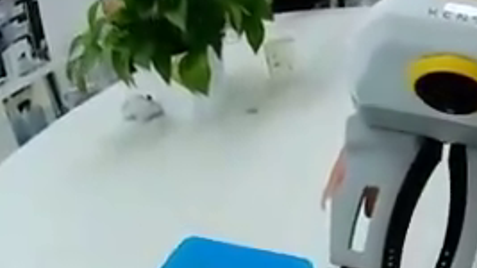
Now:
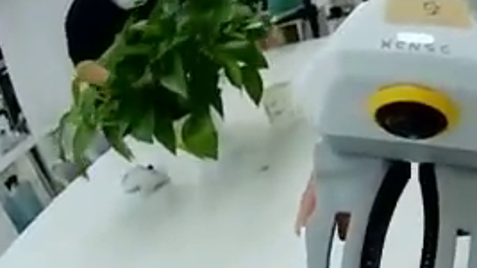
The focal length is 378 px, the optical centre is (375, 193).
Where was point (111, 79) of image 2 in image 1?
[123, 8]
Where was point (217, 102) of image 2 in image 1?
[216, 44]
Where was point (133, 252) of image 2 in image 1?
[114, 171]
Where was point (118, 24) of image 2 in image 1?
out of view
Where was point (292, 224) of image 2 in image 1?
[259, 163]
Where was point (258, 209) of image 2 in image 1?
[233, 147]
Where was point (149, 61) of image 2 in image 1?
out of view
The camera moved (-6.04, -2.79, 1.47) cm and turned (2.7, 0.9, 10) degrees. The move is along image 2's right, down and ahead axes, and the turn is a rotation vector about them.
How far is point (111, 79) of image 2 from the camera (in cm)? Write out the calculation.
Same point in image 1: (123, 8)
Lens distortion: too large to triangulate
Depth ≈ 44.9 cm
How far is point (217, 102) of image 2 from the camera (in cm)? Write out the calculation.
Same point in image 1: (216, 44)
Lens distortion: too large to triangulate
Depth ≈ 54.1 cm
